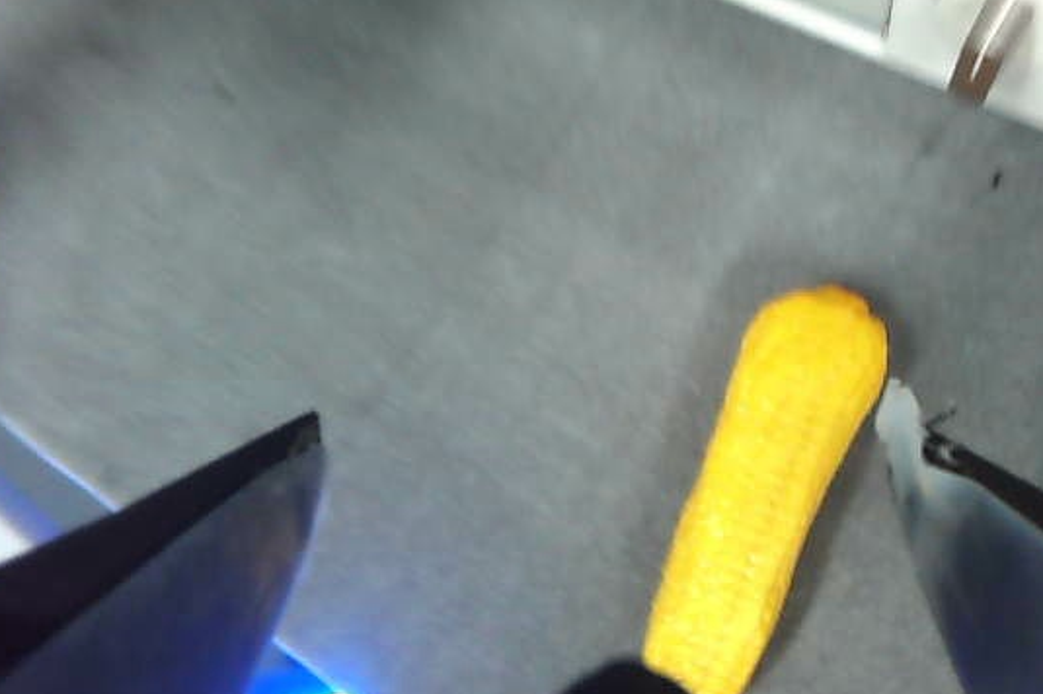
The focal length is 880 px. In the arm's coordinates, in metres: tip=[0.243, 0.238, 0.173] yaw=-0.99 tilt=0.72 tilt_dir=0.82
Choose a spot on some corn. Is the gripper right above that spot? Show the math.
Corn: at (774, 486)
Spot straight below the gripper: (704, 500)
Gap right in the picture ~ 0.022 m
Gap up in the picture ~ 0.005 m
Picture right, in the arm's axes = (cos(yaw), sin(yaw)) = (cos(-0.99), sin(-0.99)) = (0.549, -0.836)
Picture up, in the arm's axes = (-sin(yaw), cos(yaw)) = (0.836, 0.549)
Move = gap right * picture right + gap up * picture up = 0.022 * (0.549, -0.836) + 0.005 * (0.836, 0.549) = (0.016, -0.016) m
Target = tip + move = (0.243, 0.238) + (0.016, -0.016) = (0.259, 0.222) m
Distance to move = sqrt(0.016**2 + (-0.016)**2) = 0.023 m
Lined up (within 0.02 m)? 0.023 >= 0.02, so no
